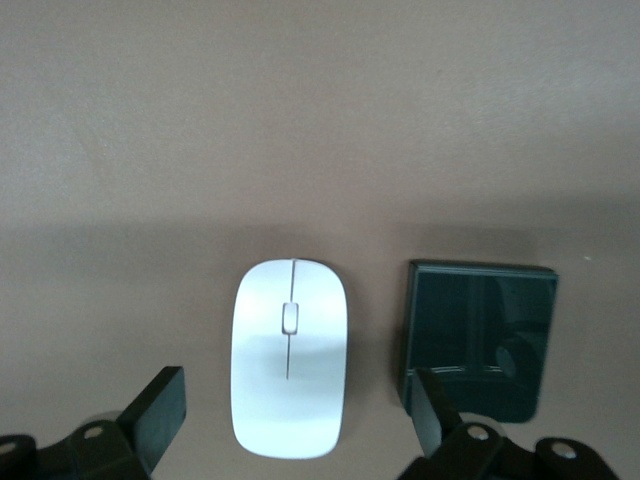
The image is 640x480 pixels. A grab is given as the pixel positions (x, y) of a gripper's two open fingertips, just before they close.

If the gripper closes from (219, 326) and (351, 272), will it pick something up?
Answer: Yes

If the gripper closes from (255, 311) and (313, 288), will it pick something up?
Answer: No

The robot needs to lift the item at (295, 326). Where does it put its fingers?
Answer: [[217, 349], [364, 360]]

